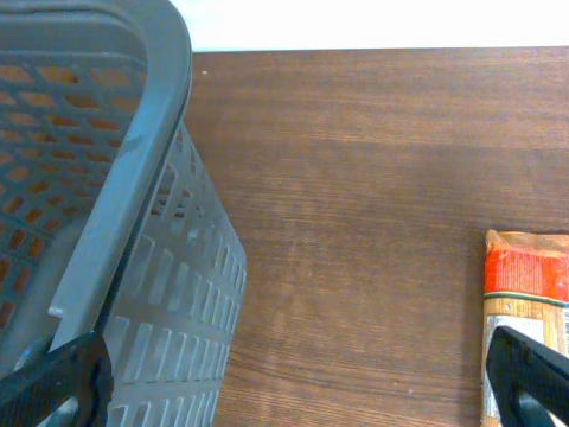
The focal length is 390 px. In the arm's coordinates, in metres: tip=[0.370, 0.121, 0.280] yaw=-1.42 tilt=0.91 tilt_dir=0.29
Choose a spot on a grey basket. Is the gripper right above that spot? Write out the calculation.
Grey basket: pixel (21, 224)
Going straight down, the gripper lands at: (353, 383)
Gap right in the picture ≈ -0.335 m
Gap up in the picture ≈ 0.148 m
Picture right, in the arm's axes = (cos(yaw), sin(yaw)) = (cos(-1.42), sin(-1.42)) = (0.150, -0.989)
Picture up, in the arm's axes = (-sin(yaw), cos(yaw)) = (0.989, 0.150)
Move = gap right * picture right + gap up * picture up = -0.335 * (0.150, -0.989) + 0.148 * (0.989, 0.150) = (0.096, 0.354) m
New position = tip + move = (0.370, 0.121) + (0.096, 0.354) = (0.466, 0.475) m
Length of the move = sqrt(0.096^2 + 0.354^2) = 0.367 m
Lined up (within 0.02 m)? 0.367 >= 0.02, so no
